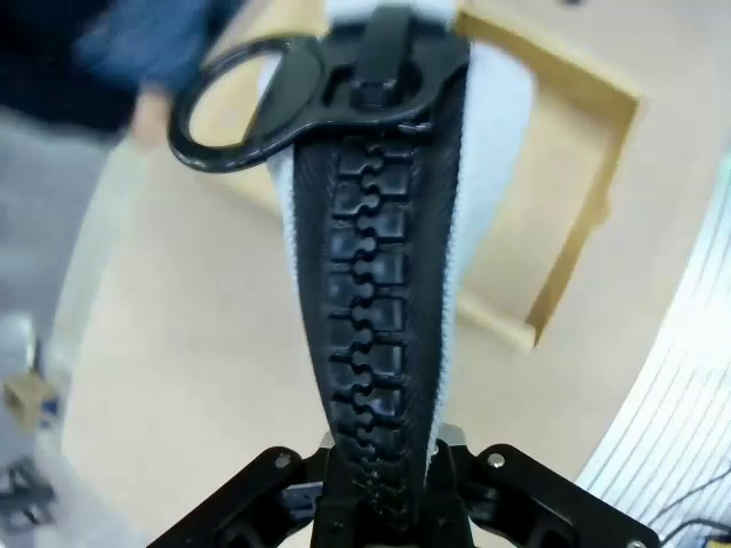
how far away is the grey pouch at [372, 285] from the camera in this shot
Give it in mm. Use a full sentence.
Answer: The grey pouch at [372, 285] has a depth from the camera of 73 mm.
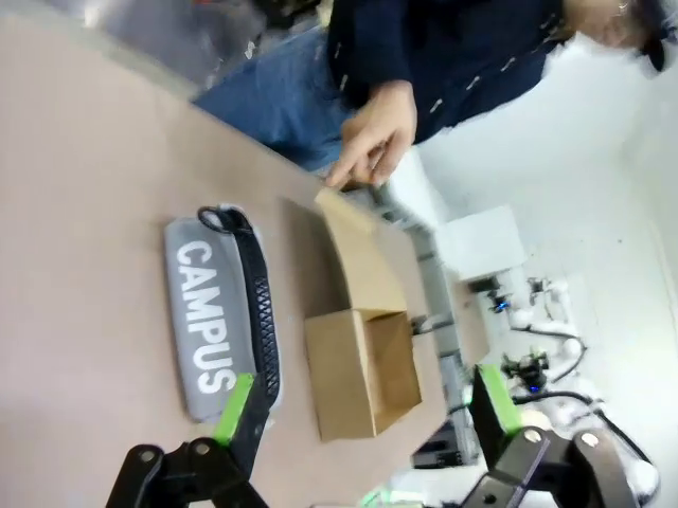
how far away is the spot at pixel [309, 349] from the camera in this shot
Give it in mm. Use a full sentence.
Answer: The spot at pixel [309, 349] has a depth from the camera of 563 mm.
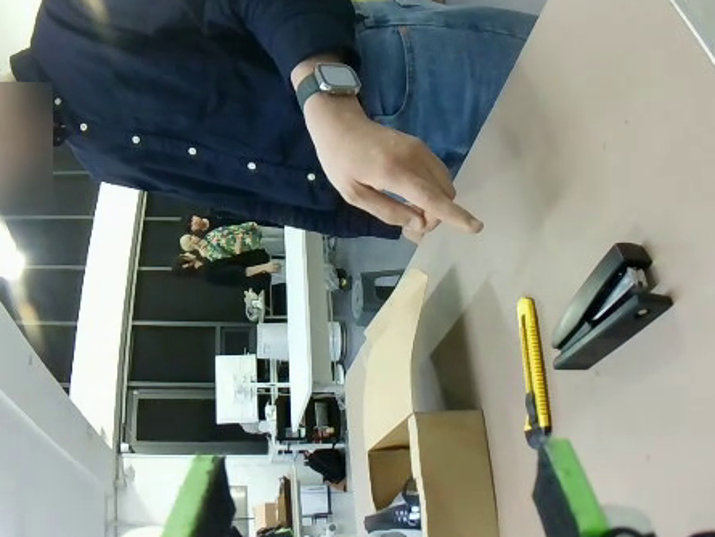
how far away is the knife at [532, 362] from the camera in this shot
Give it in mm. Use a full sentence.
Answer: The knife at [532, 362] has a depth from the camera of 522 mm.
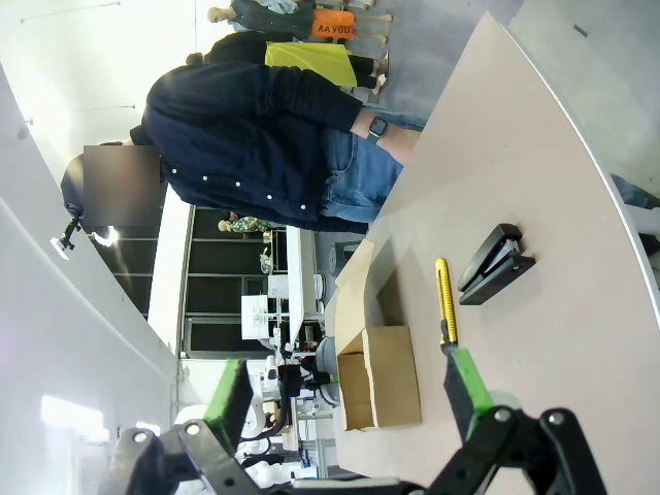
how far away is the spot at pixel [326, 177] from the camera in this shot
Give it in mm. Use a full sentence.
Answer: The spot at pixel [326, 177] has a depth from the camera of 880 mm.
